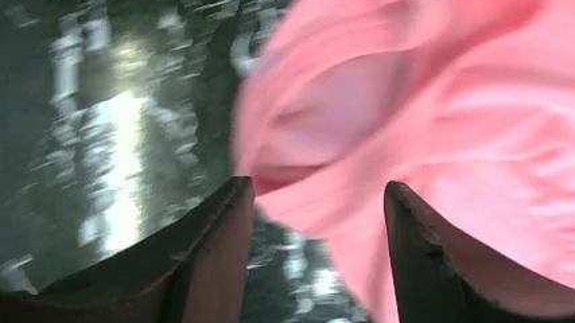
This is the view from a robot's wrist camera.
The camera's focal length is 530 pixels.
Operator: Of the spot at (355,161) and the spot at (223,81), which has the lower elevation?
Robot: the spot at (223,81)
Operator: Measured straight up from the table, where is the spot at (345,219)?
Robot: 18 mm
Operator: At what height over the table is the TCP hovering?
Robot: 145 mm
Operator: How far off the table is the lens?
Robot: 287 mm
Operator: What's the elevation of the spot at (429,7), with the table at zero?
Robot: 33 mm
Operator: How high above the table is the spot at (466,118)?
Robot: 19 mm
